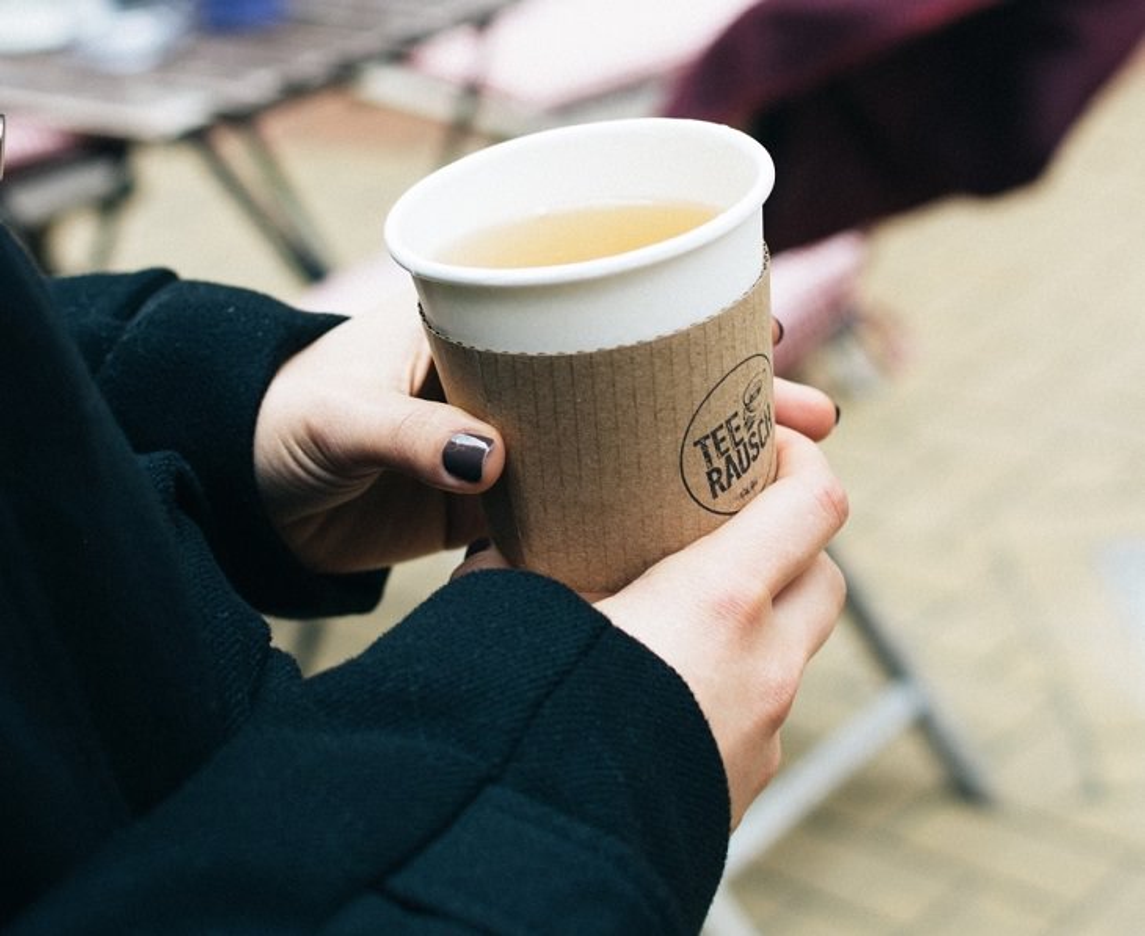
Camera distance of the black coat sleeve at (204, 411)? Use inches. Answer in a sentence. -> In camera coordinates, the black coat sleeve at (204, 411) has a depth of 21.4 inches.
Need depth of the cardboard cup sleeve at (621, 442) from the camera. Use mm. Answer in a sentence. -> From the viewpoint of this photo, the cardboard cup sleeve at (621, 442) is 456 millimeters away.
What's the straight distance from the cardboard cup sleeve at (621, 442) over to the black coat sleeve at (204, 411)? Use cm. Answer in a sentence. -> The distance of the cardboard cup sleeve at (621, 442) from the black coat sleeve at (204, 411) is about 13.4 centimeters.
